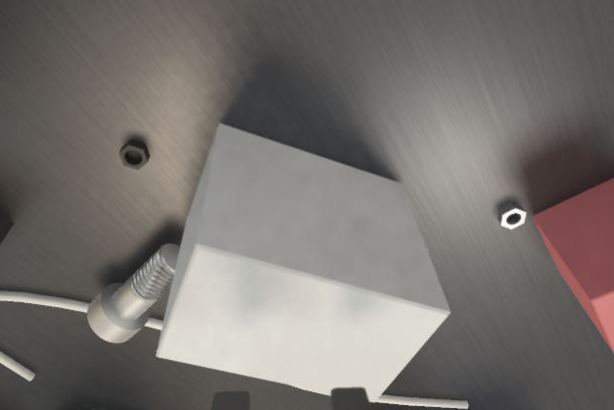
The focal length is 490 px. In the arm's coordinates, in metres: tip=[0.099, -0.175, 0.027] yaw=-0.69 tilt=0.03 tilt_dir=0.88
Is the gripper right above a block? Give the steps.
Block: pixel (600, 255)
Where the gripper would land: (288, 333)
Gap right in the picture ≈ 0.117 m
Gap up in the picture ≈ -0.007 m, ignoring height (the point only appears above the landing spot because of the viewpoint)
Picture right, in the arm's axes = (cos(yaw), sin(yaw)) = (cos(-0.69), sin(-0.69)) = (0.771, -0.637)
Picture up, in the arm's axes = (-sin(yaw), cos(yaw)) = (0.637, 0.771)
Move = gap right × picture right + gap up × picture up = 0.117 × (0.771, -0.637) + (-0.007) × (0.637, 0.771) = (0.086, -0.080) m
New position = tip + move = (0.099, -0.175) + (0.086, -0.080) = (0.185, -0.255) m
Distance to move = √(0.086² + (-0.080)²) = 0.117 m
Lined up (within 0.02 m)? 0.117 ≥ 0.02, so no
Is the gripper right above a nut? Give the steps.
Nut: pixel (131, 160)
Where the gripper would land: (288, 333)
Gap right in the picture ≈ -0.059 m
Gap up in the picture ≈ 0.023 m
Picture right, in the arm's axes = (cos(yaw), sin(yaw)) = (cos(-0.69), sin(-0.69)) = (0.771, -0.637)
Picture up, in the arm's axes = (-sin(yaw), cos(yaw)) = (0.637, 0.771)
Move = gap right × picture right + gap up × picture up = -0.059 × (0.771, -0.637) + 0.023 × (0.637, 0.771) = (-0.031, 0.055) m
New position = tip + move = (0.099, -0.175) + (-0.031, 0.055) = (0.068, -0.120) m
Distance to move = √((-0.031)² + 0.055²) = 0.063 m
Lined up (within 0.02 m)? 0.063 ≥ 0.02, so no
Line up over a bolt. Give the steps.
Bolt: pixel (133, 297)
Where the gripper would land: (288, 333)
Gap right in the picture ≈ -0.067 m
Gap up in the picture ≈ -0.036 m, ignoring height (the point only appears above the landing spot because of the viewpoint)
Picture right, in the arm's axes = (cos(yaw), sin(yaw)) = (cos(-0.69), sin(-0.69)) = (0.771, -0.637)
Picture up, in the arm's axes = (-sin(yaw), cos(yaw)) = (0.637, 0.771)
Move = gap right × picture right + gap up × picture up = -0.067 × (0.771, -0.637) + (-0.036) × (0.637, 0.771) = (-0.075, 0.015) m
New position = tip + move = (0.099, -0.175) + (-0.075, 0.015) = (0.024, -0.160) m
Distance to move = √((-0.075)² + 0.015²) = 0.076 m
Already lined up (within 0.02 m)? 0.076 ≥ 0.02, so no
